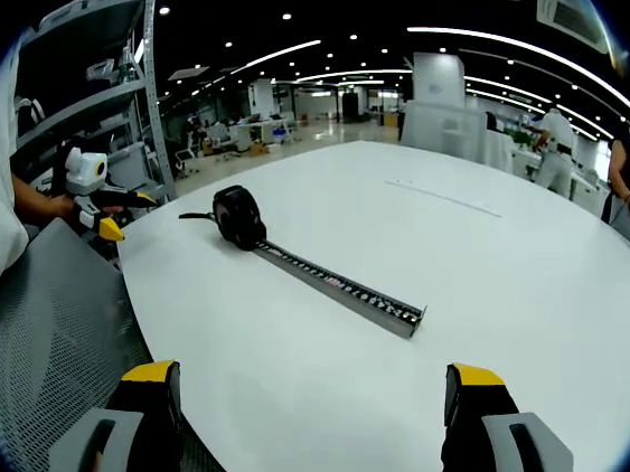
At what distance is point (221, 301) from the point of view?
0.801ft

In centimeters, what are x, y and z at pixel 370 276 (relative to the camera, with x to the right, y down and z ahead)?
(6.4, 4.6, 26.3)

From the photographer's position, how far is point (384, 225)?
36.0 cm

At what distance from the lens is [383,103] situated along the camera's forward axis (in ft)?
16.823

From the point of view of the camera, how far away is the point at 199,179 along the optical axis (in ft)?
10.794

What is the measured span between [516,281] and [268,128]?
16.531 ft

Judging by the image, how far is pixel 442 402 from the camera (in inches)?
5.15

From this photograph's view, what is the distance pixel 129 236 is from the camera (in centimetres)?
41.5

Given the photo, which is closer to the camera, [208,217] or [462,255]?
[462,255]

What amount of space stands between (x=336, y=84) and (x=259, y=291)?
253.92 inches

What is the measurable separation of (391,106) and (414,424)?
6320mm

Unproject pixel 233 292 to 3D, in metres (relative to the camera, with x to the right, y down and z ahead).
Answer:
(-0.094, 0.064, 0.255)

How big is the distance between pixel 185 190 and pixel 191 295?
3.262 meters

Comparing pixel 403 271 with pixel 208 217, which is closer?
pixel 403 271

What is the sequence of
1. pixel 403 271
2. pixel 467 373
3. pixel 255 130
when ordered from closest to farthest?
pixel 467 373, pixel 403 271, pixel 255 130

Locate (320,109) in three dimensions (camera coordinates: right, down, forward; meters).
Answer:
(0.144, -3.298, 5.519)

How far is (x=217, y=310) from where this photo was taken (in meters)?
0.232

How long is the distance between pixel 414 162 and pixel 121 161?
4.440ft

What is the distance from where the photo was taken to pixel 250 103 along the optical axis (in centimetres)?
529.6

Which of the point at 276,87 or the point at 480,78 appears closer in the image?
the point at 480,78

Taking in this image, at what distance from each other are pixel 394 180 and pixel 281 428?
532 mm

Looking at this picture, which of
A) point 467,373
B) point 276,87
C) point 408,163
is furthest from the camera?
point 276,87

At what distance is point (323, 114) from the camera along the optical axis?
5.542m
